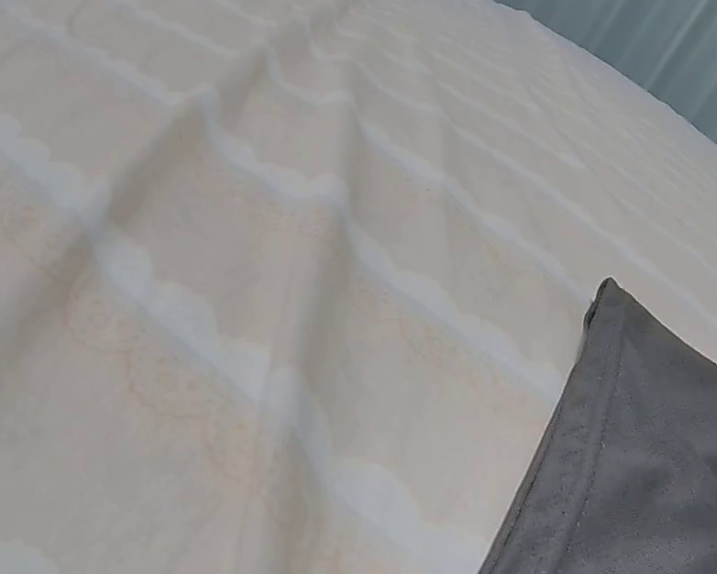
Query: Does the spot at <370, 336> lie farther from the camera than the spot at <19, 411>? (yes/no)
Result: Yes.
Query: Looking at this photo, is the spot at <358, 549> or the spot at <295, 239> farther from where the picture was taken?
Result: The spot at <295, 239> is further.
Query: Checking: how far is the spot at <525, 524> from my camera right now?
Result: That's 0.109 m.
